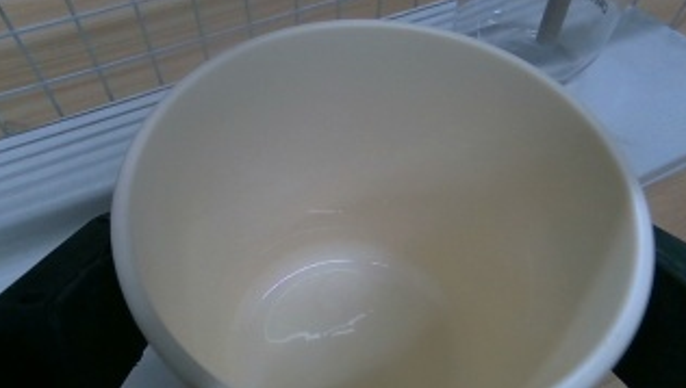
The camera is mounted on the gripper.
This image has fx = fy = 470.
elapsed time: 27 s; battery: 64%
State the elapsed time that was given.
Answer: The elapsed time is 27 s.
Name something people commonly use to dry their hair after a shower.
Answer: People commonly use a towel to dry their hair.
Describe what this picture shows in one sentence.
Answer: A large, round, cream-coloured container is seen from above between two dark gripper fingers, with a wire grid and a clear container behind it.
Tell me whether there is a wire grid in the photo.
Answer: Yes, there is a wire grid in the photo.
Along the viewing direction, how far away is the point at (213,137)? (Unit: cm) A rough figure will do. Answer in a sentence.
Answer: The camera is separated from the point at (213,137) by 9 cm.
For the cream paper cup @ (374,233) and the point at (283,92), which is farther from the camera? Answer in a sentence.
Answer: Of the two, the cream paper cup @ (374,233) and the point at (283,92), the farther is the cream paper cup @ (374,233).
